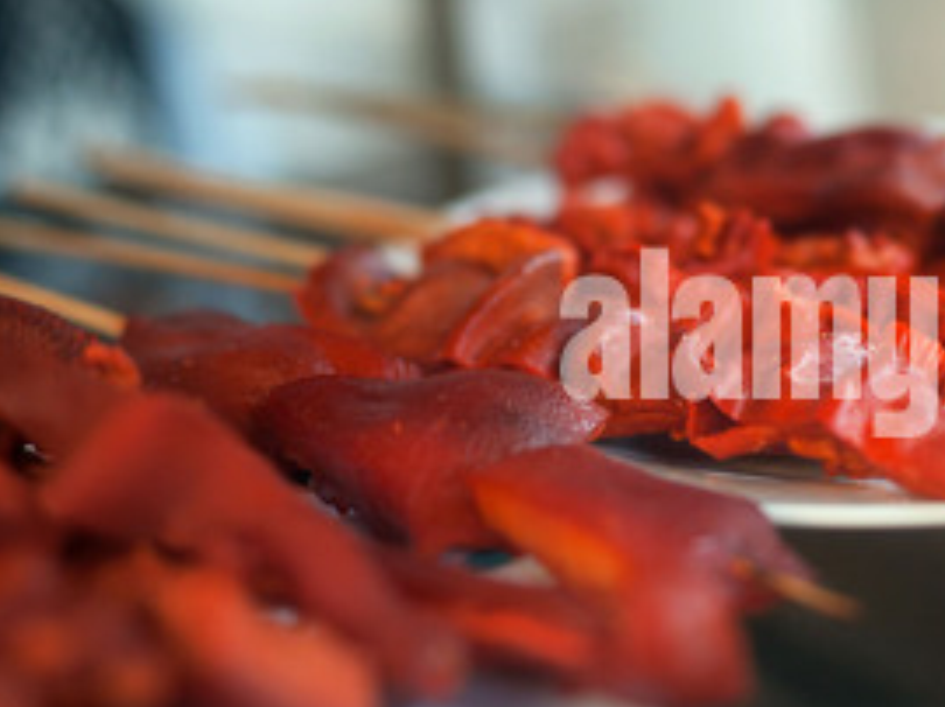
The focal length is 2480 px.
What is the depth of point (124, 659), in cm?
33.1
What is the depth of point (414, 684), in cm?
34.1
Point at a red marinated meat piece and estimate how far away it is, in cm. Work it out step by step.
Position in the image: (418, 446)
Endpoints: (271, 453), (600, 428)
Size in the image = sqrt((600 - 271)^2 + (453 - 428)^2) = 330 px
True size ≈ 5.3 cm
Depth = focal length * true size / size in the image = 2480 * 5.3 / 330 = 39.8 cm
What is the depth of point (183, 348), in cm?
43.8
